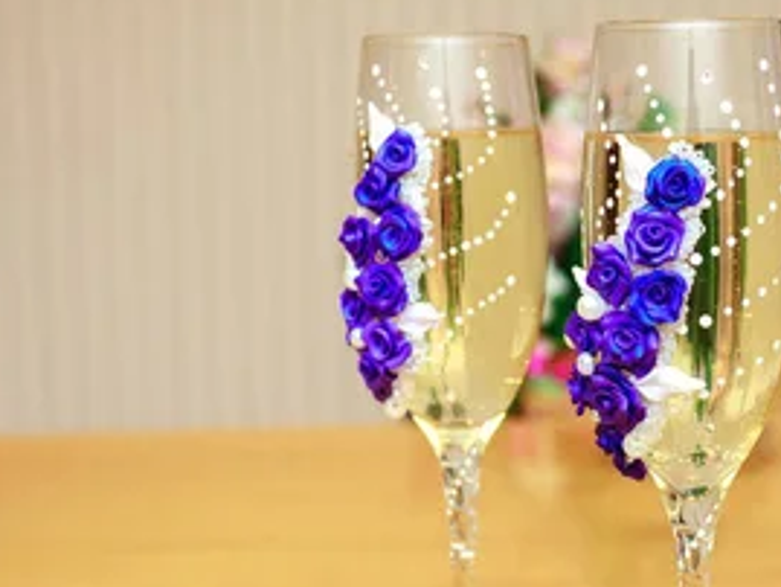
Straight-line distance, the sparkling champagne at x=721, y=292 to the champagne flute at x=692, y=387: 2.9 cm.
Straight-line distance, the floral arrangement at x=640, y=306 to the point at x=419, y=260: 11.4 cm.
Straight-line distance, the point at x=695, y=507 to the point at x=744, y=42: 14.0 cm.
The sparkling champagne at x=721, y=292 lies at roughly 85.4 cm from the camera.
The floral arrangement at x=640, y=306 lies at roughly 84.3 cm from the camera.
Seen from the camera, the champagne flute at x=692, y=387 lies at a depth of 85.3 cm.
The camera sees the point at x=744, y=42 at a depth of 85.2 cm.
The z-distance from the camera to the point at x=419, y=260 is 93.3 cm.
